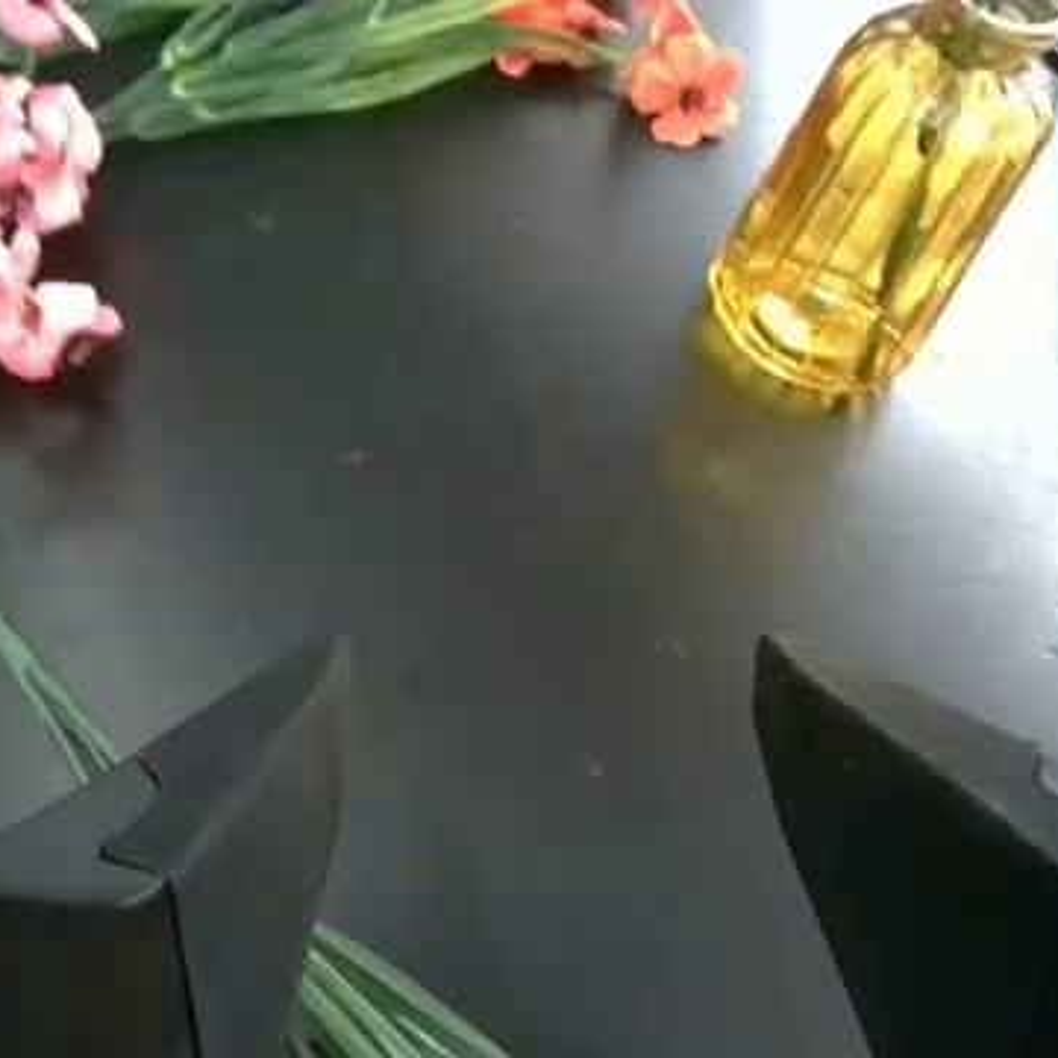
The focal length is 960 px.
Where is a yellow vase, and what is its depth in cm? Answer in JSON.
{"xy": [918, 136], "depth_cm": 21.3}
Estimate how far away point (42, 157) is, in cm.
25.3
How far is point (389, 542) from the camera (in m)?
0.244
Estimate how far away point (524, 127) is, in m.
0.328
